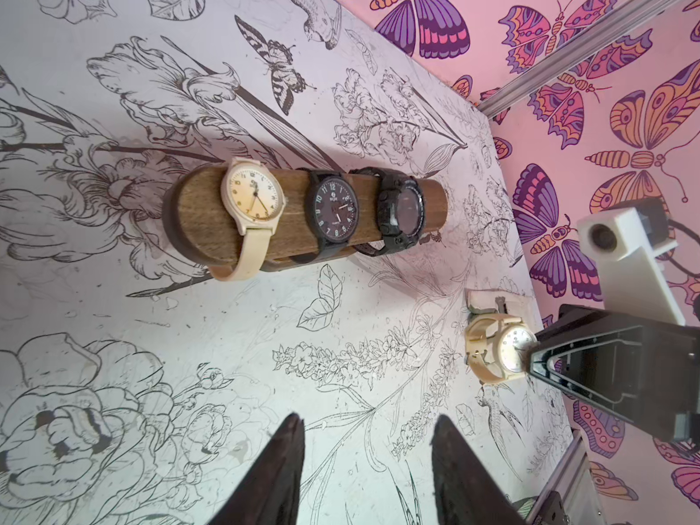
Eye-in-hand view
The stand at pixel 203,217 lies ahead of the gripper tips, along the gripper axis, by 7.8 centimetres.
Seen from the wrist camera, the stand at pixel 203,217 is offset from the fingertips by 8.2 centimetres left.
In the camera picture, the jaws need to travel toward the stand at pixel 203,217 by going up.
